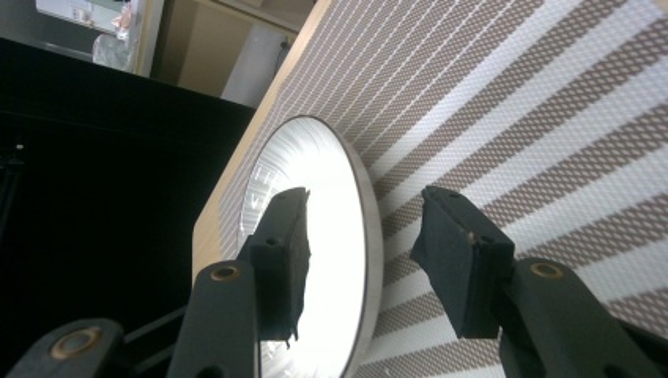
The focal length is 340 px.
| viewer distance to the bowl at (331,260) | 0.209 m. |
| larger camera distance the spot at (400,328) or the placemat at (550,118) | The spot at (400,328). |
| the spot at (604,37) z distance from camera | 0.112 m. |
| more distant: the spot at (120,167) or the spot at (506,136) | The spot at (120,167). |
| depth difference (the spot at (265,32) farther than the spot at (539,95)) | 1.796 m. |
| the spot at (385,325) distance to camera | 0.184 m. |
